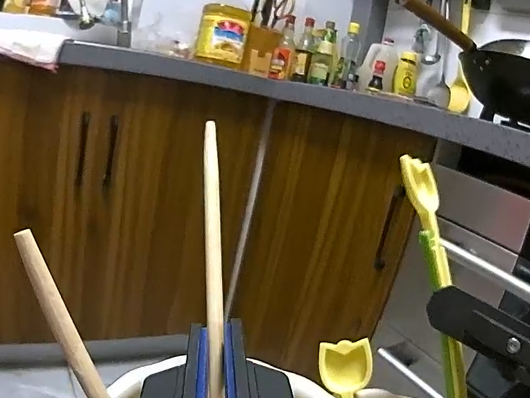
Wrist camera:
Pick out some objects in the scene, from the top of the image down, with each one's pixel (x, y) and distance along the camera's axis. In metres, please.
1. yellow jar: [221, 39], 1.265 m
2. sauce bottle: [304, 51], 1.200 m
3. sauce bottle: [283, 56], 1.251 m
4. yellow jar: [404, 78], 1.211 m

